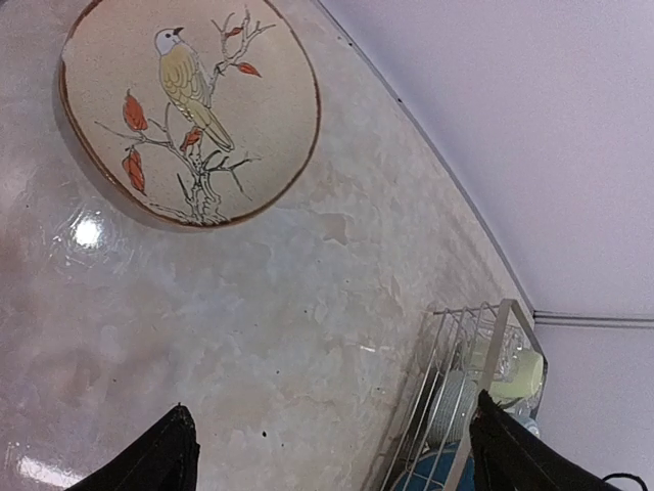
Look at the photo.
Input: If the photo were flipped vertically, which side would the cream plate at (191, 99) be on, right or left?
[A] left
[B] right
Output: A
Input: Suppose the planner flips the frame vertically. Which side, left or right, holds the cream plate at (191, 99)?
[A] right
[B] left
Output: B
